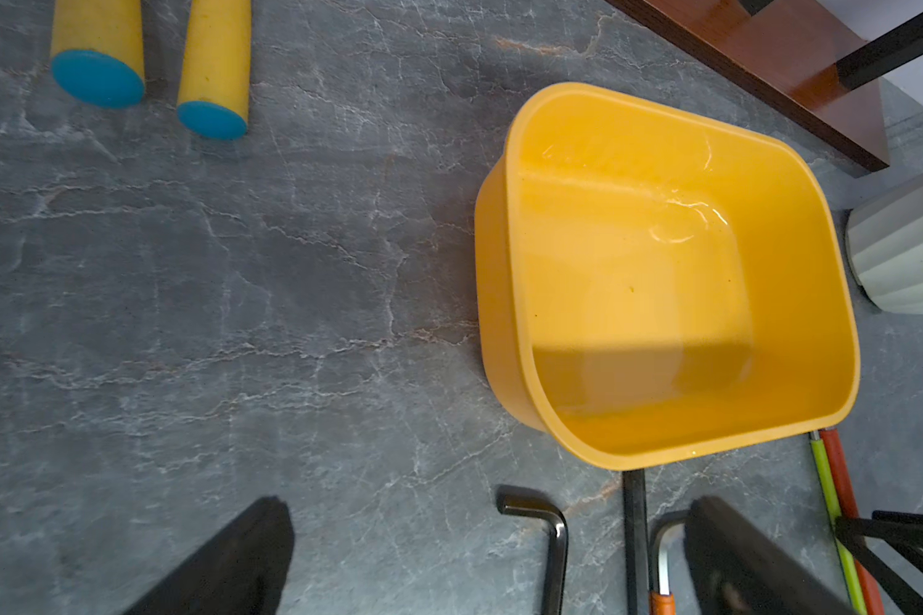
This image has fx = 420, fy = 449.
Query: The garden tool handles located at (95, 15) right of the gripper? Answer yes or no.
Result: no
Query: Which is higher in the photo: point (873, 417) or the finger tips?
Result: Point (873, 417) is higher in the photo.
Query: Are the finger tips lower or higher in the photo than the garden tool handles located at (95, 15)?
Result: In the photo, the finger tips appear lower than the garden tool handles located at (95, 15).
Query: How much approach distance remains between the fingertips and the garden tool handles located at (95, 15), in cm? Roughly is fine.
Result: That'd be 11 cm.
